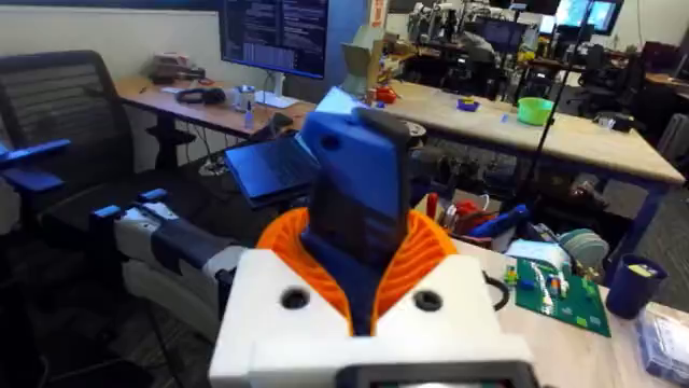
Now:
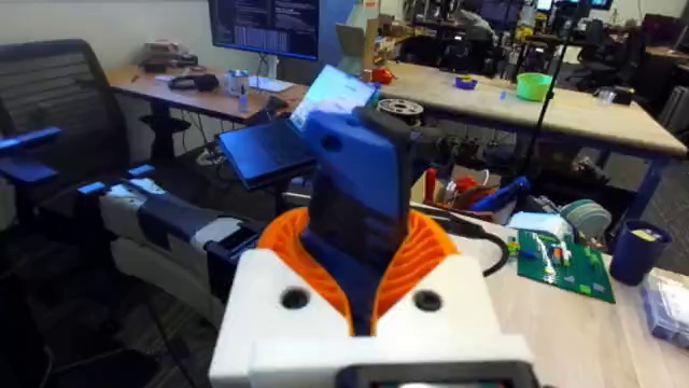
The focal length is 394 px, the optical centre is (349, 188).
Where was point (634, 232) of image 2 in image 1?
[630, 267]
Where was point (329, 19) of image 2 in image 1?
[336, 39]
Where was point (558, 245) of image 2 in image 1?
[556, 275]
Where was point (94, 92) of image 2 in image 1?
[102, 102]
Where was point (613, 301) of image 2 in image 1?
[608, 335]
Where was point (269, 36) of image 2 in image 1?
[277, 53]
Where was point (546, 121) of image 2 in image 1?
[546, 146]
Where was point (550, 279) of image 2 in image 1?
[548, 310]
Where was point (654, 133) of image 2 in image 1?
[652, 161]
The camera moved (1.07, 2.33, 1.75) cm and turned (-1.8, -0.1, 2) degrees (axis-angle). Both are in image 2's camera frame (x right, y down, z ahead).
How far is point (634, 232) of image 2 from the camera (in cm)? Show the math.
In image 1: (630, 267)
Lens distortion: small
Corrected for the turn = (630, 267) rotated by (1.8, 0.1, -2) degrees = (632, 244)
Disparity in y = 244 - 232 = 12 px
Pixels from centre = 244 - 188 = 56 px
Depth = (focal length * move down - pixels from centre * move ahead) / disparity = (394 * 2.33 - 56 * 1.75) / 12 = (918.02 - 98) / 12 = 820.02 / 12 = 68.3 cm
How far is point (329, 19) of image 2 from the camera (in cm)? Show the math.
In image 1: (336, 39)
Lens distortion: small
Corrected for the turn = (336, 39) rotated by (1.8, 0.1, -2) degrees = (331, 25)
Disparity in y = 25 - 19 = 6 px, too small to triangulate
Depth by eye ~ 234.3 cm
